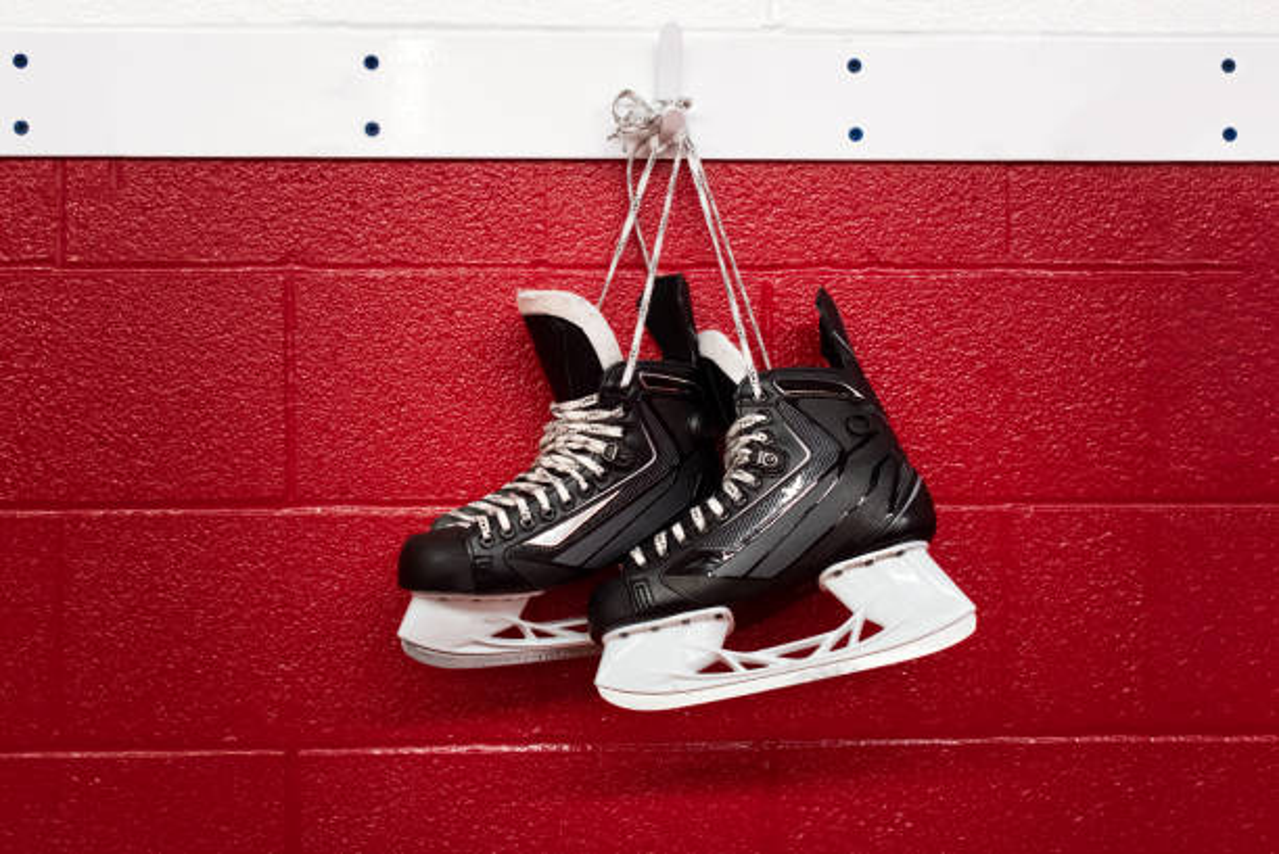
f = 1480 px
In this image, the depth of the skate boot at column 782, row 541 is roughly 115 centimetres.
